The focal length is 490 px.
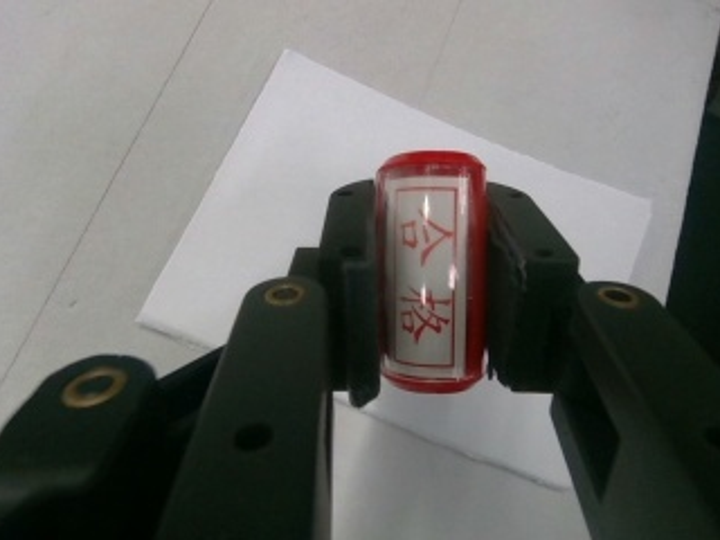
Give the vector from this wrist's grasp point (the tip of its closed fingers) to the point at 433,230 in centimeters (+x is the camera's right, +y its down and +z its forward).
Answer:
(0.3, -0.3, -1.2)

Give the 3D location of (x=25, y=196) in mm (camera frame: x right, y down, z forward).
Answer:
(-114, -25, 175)

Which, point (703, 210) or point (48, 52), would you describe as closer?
point (48, 52)

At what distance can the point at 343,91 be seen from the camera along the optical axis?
0.603ft

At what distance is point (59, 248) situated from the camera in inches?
6.72

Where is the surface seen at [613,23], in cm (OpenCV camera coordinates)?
(10.7, -10.4, 19.9)

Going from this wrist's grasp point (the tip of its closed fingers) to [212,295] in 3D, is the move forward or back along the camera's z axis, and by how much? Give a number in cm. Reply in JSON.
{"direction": "forward", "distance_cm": 5.9}

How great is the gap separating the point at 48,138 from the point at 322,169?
0.321 feet

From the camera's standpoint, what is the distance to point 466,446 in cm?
15.6

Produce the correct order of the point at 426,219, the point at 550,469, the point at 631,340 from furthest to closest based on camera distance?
1. the point at 550,469
2. the point at 426,219
3. the point at 631,340

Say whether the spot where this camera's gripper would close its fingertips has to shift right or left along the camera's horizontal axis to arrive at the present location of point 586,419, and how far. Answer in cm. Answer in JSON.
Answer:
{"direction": "right", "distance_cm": 2.5}

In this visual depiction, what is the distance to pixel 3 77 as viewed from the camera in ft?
0.606

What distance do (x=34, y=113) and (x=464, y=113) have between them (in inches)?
6.17

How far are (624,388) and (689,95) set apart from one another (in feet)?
0.615

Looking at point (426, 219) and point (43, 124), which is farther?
point (43, 124)

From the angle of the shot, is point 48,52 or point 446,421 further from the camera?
point 48,52

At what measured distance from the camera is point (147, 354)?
0.534 ft

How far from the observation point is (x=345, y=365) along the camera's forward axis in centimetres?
8.9

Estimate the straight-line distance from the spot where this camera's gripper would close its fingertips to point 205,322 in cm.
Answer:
8.7

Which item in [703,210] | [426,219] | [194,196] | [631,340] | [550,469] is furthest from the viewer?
[703,210]

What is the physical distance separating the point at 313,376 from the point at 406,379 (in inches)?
1.54

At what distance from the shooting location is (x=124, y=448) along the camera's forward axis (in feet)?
0.185

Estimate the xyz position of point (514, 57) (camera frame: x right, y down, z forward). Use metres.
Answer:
(0.062, -0.086, 0.193)

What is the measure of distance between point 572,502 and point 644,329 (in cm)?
11.1

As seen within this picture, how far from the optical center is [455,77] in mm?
190

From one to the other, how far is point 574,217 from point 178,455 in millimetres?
157

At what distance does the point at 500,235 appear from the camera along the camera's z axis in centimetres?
9.3
